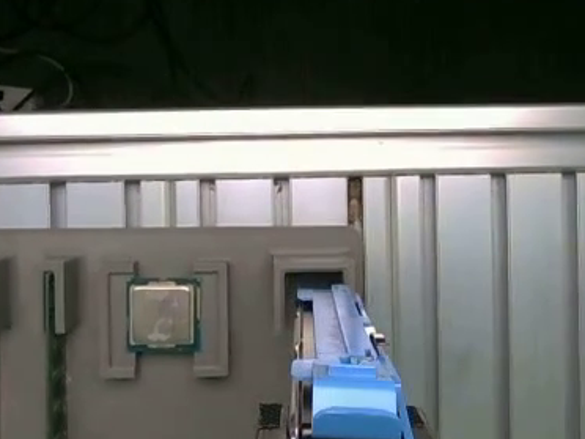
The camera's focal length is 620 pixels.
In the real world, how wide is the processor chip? about 0.03 m
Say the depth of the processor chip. about 0.31 m
